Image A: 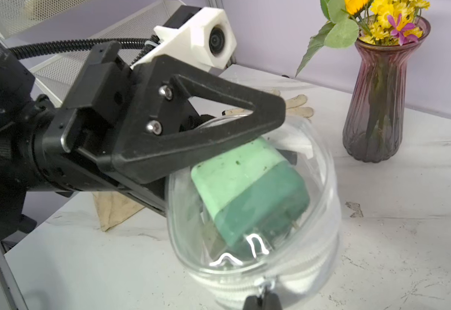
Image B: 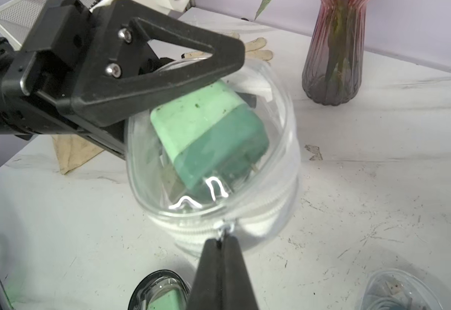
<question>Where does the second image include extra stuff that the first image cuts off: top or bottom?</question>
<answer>bottom</answer>
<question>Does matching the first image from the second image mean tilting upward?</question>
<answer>yes</answer>
